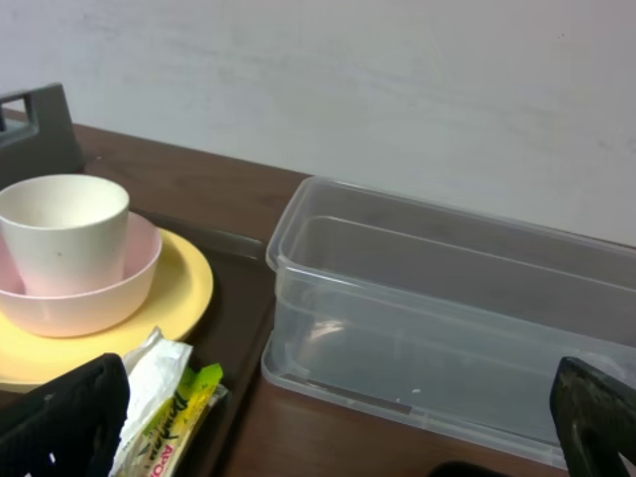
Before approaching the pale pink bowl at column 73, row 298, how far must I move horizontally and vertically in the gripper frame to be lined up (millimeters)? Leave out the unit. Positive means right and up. (-160, -72)
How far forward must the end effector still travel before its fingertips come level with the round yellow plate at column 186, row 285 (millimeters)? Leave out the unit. 231
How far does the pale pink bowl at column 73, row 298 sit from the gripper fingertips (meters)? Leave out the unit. 0.23
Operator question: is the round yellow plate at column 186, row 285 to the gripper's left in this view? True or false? True.
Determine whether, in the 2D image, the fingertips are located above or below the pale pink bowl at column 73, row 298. Below.
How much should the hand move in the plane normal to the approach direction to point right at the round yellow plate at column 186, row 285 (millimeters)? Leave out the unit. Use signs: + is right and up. (-123, -112)
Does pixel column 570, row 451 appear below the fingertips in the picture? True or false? True.
